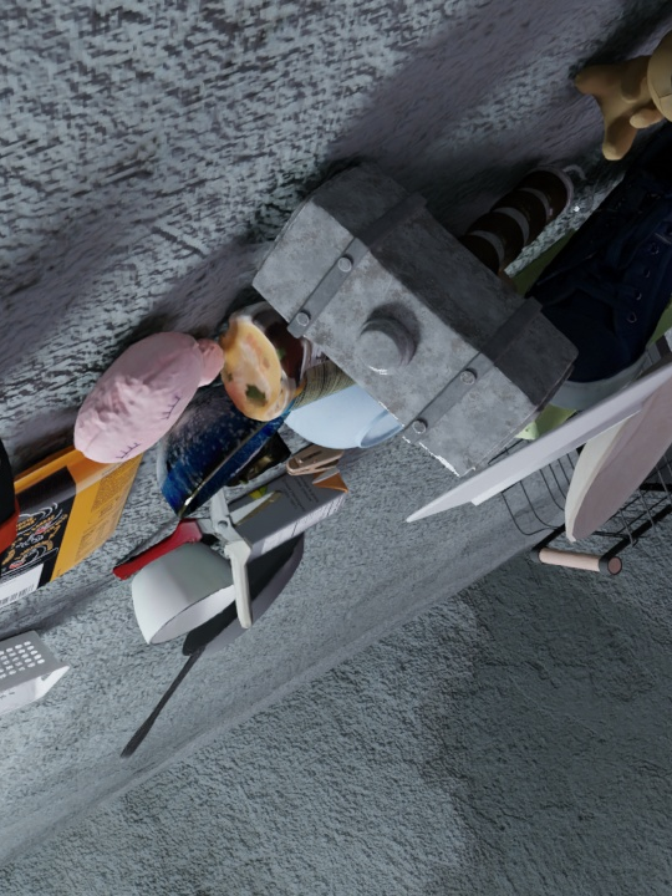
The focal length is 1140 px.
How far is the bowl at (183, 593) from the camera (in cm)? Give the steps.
Edge pixels: (135, 617), (229, 564)
Real span ≈ 11.2 cm
Span in the image = sqrt((229 - 135)^2 + (617 - 564)^2) = 108 px
Distance = focal length * real span / span in the image = 1140 * 11.2 / 108 = 118.2 cm
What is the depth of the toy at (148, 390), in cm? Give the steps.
Edge pixels: (193, 337), (85, 457)
Real span ≈ 10.3 cm
Span in the image = sqrt((193 - 85)^2 + (457 - 337)^2) = 161 px
Distance = focal length * real span / span in the image = 1140 * 10.3 / 161 = 72.9 cm
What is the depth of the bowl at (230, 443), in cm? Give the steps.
Edge pixels: (169, 506), (287, 414)
Real span ≈ 10.7 cm
Span in the image = sqrt((287 - 169)^2 + (506 - 414)^2) = 150 px
Distance = focal length * real span / span in the image = 1140 * 10.7 / 150 = 81.3 cm
